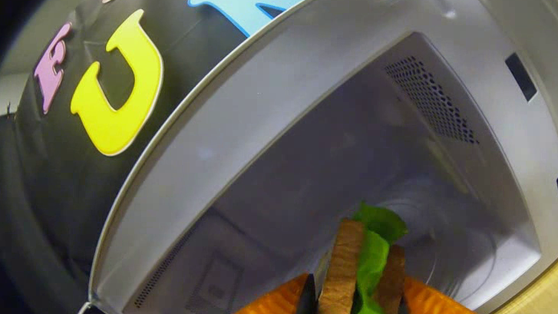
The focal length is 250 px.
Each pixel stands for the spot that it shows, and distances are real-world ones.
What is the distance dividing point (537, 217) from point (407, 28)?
0.12 metres

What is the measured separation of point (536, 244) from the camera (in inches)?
2.89

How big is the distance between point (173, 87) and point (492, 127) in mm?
504

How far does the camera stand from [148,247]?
11.3 centimetres

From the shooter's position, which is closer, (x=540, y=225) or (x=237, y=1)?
(x=540, y=225)

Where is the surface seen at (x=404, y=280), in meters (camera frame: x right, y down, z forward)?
(0.061, 0.073, 0.099)

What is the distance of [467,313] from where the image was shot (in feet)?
0.19

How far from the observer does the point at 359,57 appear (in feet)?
0.21

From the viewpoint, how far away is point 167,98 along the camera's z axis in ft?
1.49

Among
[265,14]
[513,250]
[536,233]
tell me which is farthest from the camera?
[265,14]

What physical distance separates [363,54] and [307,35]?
1.8 cm

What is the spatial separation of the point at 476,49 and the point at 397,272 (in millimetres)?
121

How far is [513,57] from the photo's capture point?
51mm

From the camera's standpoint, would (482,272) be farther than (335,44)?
Yes

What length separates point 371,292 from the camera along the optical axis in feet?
0.29

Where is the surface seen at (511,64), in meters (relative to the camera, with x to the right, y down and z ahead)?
(0.079, -0.041, 0.053)

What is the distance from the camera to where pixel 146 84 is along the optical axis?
452 mm

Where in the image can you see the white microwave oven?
[543,44]
